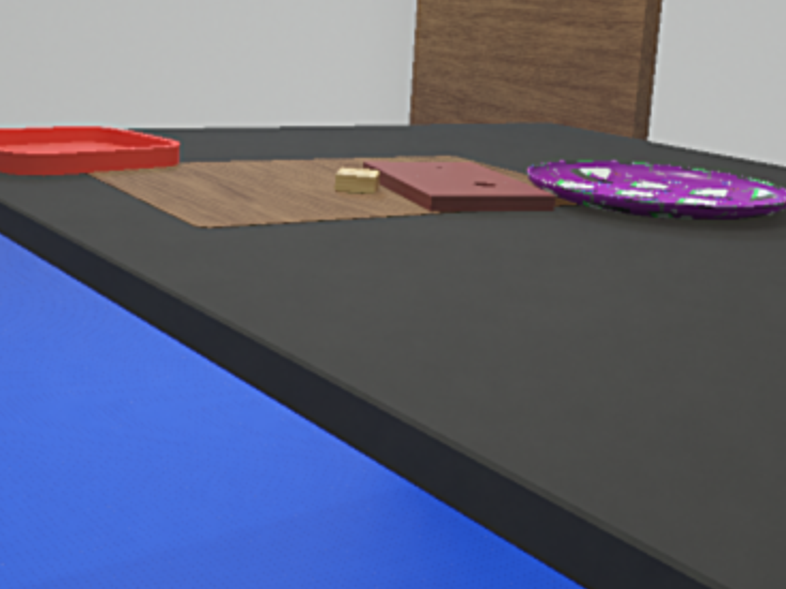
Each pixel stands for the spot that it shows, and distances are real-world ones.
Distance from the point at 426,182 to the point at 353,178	64 millimetres
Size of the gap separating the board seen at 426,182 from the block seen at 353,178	10 millimetres
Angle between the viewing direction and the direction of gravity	75 degrees
